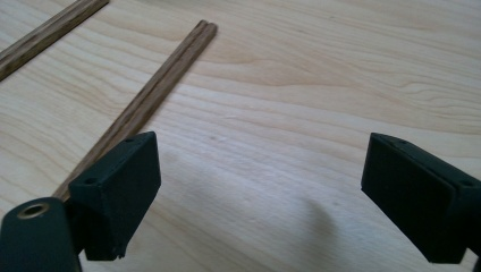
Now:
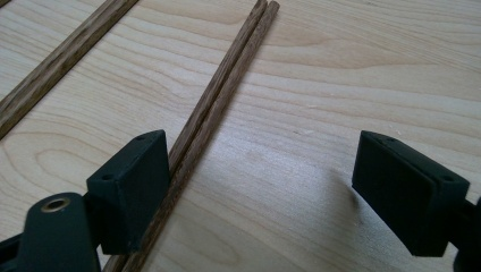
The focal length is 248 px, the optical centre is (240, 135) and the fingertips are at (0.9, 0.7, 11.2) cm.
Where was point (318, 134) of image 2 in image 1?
[231, 141]
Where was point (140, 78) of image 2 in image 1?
[80, 83]
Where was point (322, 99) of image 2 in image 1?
[242, 110]
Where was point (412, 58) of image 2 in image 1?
[328, 80]
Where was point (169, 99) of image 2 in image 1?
[104, 103]
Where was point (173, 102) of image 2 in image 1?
[106, 106]
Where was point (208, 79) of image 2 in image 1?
[141, 87]
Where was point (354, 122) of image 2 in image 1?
[265, 132]
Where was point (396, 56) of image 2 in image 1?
[314, 77]
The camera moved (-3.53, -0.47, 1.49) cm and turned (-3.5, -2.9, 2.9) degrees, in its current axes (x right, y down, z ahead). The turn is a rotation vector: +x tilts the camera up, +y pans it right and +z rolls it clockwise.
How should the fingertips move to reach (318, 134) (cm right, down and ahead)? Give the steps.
Match in image 1: (231, 141)
Lens distortion: small
With the camera's turn undone = (231, 141) rotated by (3.5, 2.9, -2.9) degrees = (243, 126)
Parallax in x = 243 − 318 = -75 px
Pixels from centre = 243 − 240 = 3 px
Depth = (focal length × move right − pixels from centre × move ahead) / parallax = (248 × (-3.53) − 3 × 1.49) / (-75) = (-875.44 − 4.47) / (-75) = -879.91 / (-75) = 11.7 cm
Right of the camera = (x − centre x) × depth / focal length = (318 − 240) × 11.7 / 248 = 3.7 cm
Down from the camera = (y − centre y) × depth / focal length = (134 − 135) × 11.7 / 248 = 0.0 cm
Offset = (right, down, depth) − fingertips = (3.7, 0.0, 11.7) − (0.9, 0.7, 11.2) = (2.8, -0.7, 0.5) cm
Would closing now pinch that exact spot? maybe
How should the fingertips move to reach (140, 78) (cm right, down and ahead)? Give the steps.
Match in image 1: (80, 83)
Lens distortion: small
With the camera's turn undone = (80, 83) rotated by (3.5, 2.9, -2.9) degrees = (92, 77)
Parallax in x = 92 − 140 = -48 px
Pixels from centre = 92 − 240 = -148 px
Depth = (focal length × move right − pixels from centre × move ahead) / parallax = (248 × (-3.53) − (-148) × 1.49) / (-48) = (-875.44 − (-220.52)) / (-48) = -654.92 / (-48) = 13.6 cm
Right of the camera = (x − centre x) × depth / focal length = (140 − 240) × 13.6 / 248 = -5.5 cm
Down from the camera = (y − centre y) × depth / focal length = (78 − 135) × 13.6 / 248 = -3.1 cm
Offset = (right, down, depth) − fingertips = (-5.5, -3.1, 13.6) − (0.9, 0.7, 11.2) = (-6.4, -3.8, 2.4) cm
Would closing now pinch that exact spot? no
